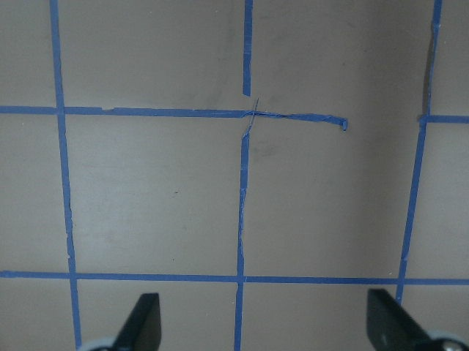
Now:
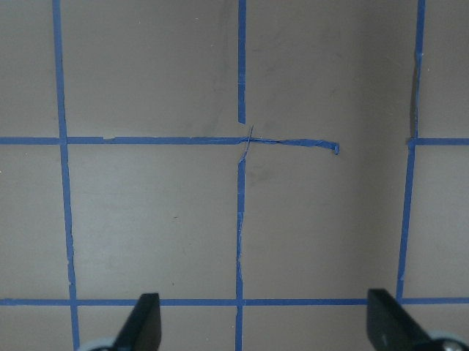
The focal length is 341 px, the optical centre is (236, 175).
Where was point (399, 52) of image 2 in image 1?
[415, 22]
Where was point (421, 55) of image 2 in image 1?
[438, 26]
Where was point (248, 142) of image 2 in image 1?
[252, 115]
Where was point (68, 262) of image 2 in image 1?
[67, 235]
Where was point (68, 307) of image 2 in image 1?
[67, 280]
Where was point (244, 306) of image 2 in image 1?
[245, 283]
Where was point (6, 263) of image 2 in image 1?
[5, 235]
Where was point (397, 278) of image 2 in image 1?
[401, 259]
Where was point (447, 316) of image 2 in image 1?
[449, 297]
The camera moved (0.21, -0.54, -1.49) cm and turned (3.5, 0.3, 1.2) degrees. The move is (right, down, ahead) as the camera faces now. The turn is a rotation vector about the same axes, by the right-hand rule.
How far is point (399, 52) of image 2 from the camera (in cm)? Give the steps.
Match in image 1: (415, 22)
Lens distortion: small
Corrected for the turn = (415, 22) rotated by (-3.5, -0.3, -1.2) degrees = (405, 43)
Disparity in y = 43 - 52 = -9 px, too small to triangulate
Depth ~ 45.6 cm
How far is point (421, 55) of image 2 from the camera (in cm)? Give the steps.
Match in image 1: (438, 26)
Lens distortion: small
Corrected for the turn = (438, 26) rotated by (-3.5, -0.3, -1.2) degrees = (428, 47)
Disparity in y = 47 - 55 = -8 px, too small to triangulate
Depth ~ 45.7 cm
